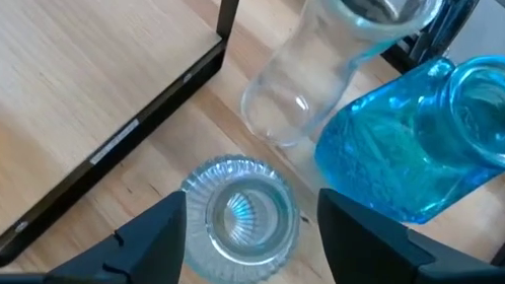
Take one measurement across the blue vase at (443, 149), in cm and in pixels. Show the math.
Real span ≈ 6.3 cm
Opposite edges: (404, 75), (466, 193)
Span in pixels = sqrt((466 - 404)^2 + (193 - 75)^2) = 133 px
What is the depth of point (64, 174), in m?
0.184
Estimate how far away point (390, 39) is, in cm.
11.3
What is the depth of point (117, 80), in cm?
19.9
